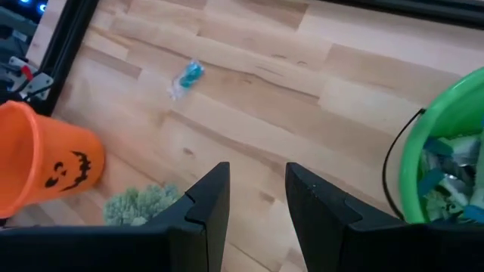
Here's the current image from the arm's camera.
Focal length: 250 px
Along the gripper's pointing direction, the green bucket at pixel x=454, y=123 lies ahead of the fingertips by 12 cm.
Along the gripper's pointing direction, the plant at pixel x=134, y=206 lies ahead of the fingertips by 13 cm.
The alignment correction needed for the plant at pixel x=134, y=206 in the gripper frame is 13 cm to the left and 12 cm down.
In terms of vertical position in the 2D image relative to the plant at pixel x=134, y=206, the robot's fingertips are further up.
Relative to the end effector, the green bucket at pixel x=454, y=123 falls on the right.
